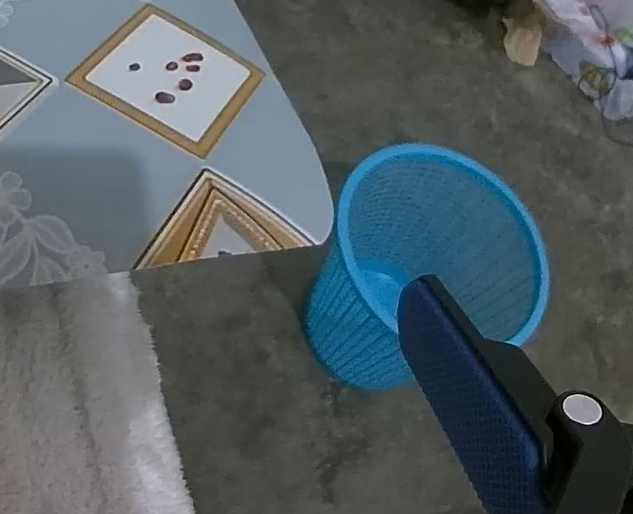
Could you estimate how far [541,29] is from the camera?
1120 millimetres

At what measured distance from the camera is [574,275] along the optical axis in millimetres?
869

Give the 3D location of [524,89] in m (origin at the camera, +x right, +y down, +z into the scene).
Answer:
(0.427, -0.302, 1.074)

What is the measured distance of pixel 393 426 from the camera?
65.2 cm

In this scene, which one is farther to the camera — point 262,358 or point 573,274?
point 573,274

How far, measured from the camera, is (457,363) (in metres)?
0.098

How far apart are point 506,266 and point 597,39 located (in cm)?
79.1

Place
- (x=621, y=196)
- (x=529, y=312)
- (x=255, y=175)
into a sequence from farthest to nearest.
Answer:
(x=621, y=196)
(x=529, y=312)
(x=255, y=175)

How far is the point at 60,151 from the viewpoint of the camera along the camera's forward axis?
0.168 m

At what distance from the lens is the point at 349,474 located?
0.609m

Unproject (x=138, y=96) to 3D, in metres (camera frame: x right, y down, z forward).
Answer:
(-0.062, -0.056, 0.191)

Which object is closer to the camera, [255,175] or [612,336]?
[255,175]

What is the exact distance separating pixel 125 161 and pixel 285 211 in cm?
5.4

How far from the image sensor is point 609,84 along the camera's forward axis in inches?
43.58

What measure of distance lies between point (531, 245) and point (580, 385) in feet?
1.029

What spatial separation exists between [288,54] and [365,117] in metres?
0.162

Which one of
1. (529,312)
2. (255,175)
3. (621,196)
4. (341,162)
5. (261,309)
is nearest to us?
(255,175)

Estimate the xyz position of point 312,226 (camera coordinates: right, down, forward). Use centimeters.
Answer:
(-0.1, -1.0, 19.0)

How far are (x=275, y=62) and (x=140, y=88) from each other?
0.715 meters

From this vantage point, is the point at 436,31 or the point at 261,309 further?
the point at 436,31

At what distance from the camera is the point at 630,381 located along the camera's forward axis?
2.667ft

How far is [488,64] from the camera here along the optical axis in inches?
42.24

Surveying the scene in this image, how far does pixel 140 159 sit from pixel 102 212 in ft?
0.080
